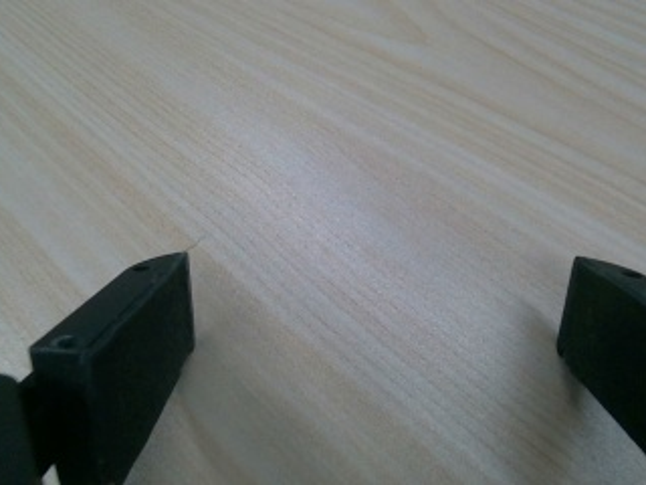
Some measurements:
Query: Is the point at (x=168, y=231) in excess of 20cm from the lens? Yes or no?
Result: no
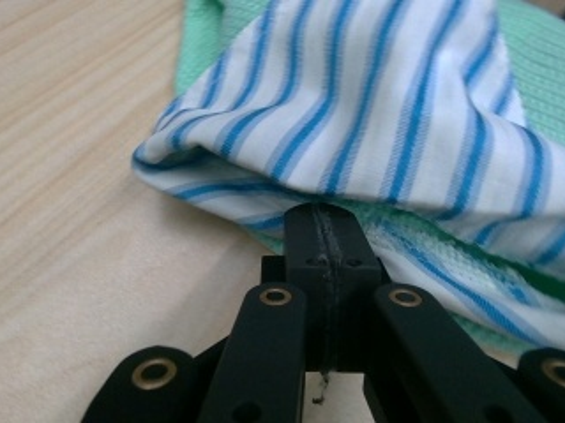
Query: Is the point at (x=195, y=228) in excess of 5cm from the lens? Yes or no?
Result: yes
